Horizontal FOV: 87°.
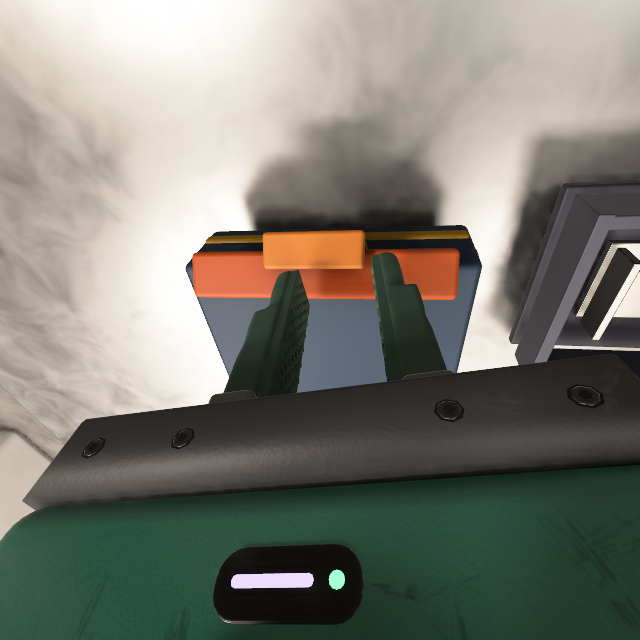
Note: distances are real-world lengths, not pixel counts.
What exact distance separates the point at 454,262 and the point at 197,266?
0.133 m

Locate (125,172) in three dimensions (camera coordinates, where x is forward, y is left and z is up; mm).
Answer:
(249, 143, 109)

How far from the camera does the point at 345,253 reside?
159 millimetres

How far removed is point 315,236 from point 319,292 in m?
0.029

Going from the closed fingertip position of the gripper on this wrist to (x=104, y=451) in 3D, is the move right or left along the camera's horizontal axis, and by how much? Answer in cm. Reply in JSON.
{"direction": "left", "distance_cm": 5.2}

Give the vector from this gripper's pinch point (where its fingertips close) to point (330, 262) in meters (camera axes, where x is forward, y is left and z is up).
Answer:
(0.010, 0.003, 0.010)

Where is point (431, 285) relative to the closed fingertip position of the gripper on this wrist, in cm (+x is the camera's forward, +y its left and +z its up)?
(1.3, -4.6, 0.0)

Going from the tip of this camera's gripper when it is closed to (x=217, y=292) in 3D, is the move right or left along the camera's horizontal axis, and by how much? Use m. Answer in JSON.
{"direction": "left", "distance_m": 0.065}

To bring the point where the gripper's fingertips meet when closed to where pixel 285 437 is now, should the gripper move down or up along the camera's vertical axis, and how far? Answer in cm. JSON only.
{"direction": "down", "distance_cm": 3.8}

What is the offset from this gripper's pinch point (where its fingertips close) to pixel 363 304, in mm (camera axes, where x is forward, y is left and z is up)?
(48, -17, -8)

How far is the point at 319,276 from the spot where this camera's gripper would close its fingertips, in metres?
0.024

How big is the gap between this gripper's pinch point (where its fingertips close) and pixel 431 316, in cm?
7.5

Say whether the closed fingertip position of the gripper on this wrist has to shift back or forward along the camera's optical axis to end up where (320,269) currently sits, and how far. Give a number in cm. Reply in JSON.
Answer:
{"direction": "forward", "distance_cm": 2.1}

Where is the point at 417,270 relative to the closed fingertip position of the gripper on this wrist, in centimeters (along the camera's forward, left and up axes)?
(1.3, -3.9, 0.7)

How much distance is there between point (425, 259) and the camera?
16.3cm

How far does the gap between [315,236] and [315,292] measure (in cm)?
2.9

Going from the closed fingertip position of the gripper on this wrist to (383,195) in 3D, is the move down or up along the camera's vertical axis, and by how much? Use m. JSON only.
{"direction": "up", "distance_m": 0.068}

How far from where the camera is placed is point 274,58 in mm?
191

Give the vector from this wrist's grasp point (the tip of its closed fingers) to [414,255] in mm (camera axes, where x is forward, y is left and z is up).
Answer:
(12, -37, 14)

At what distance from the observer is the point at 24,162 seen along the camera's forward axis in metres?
0.256
